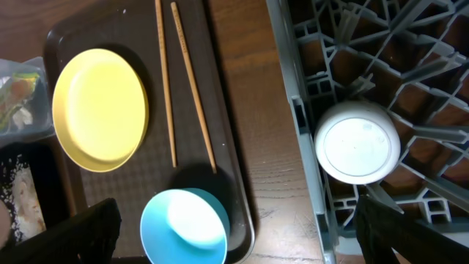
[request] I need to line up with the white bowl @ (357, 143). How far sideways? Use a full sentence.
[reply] The left/right gap between the gripper fingers and the white bowl @ (357, 143) measures 9.0 centimeters to the right.
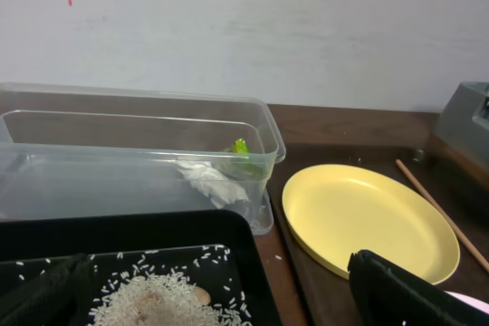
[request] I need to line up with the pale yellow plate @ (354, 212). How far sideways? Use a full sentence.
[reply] The left/right gap between the gripper fingers and the pale yellow plate @ (354, 212) measures 16.0 centimeters to the right.
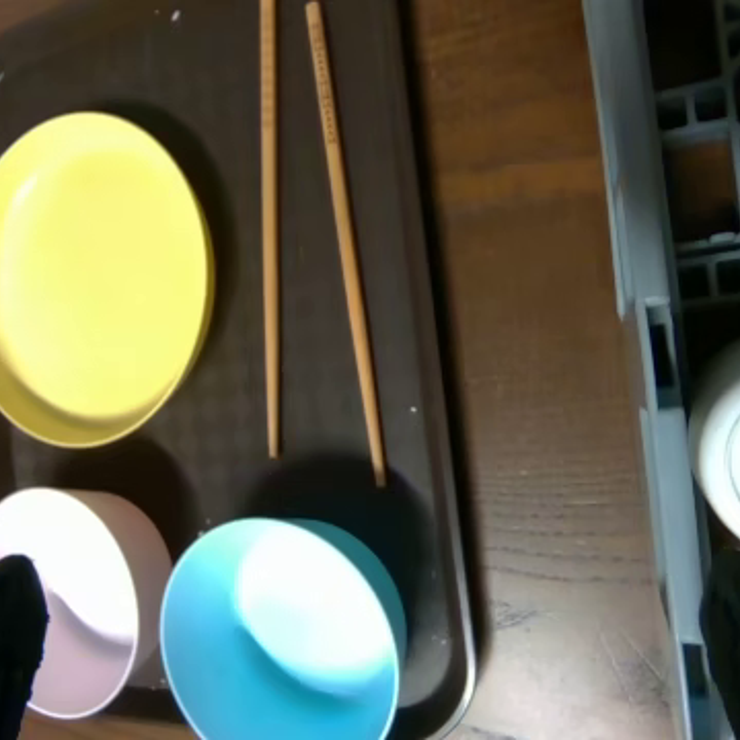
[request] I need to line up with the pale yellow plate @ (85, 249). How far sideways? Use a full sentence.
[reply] The left/right gap between the gripper fingers and the pale yellow plate @ (85, 249) measures 16.1 centimeters to the left.
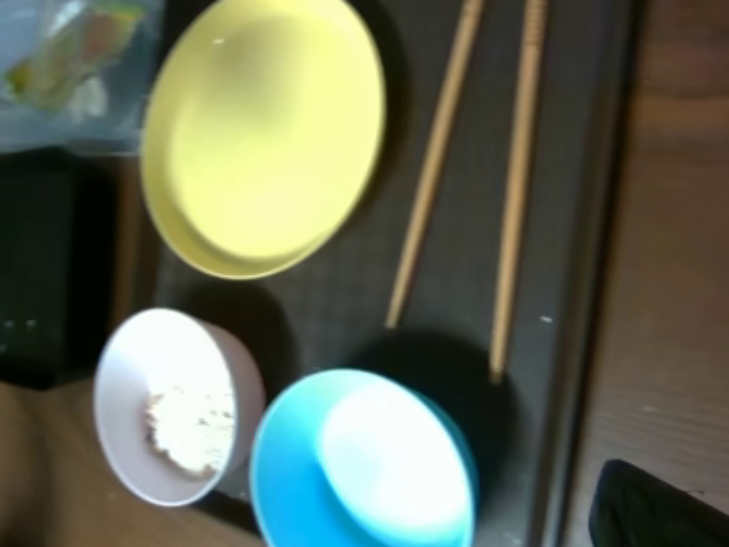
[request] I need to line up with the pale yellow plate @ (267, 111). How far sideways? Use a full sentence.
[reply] The left/right gap between the gripper fingers and the pale yellow plate @ (267, 111) measures 1.0 centimeters to the left.
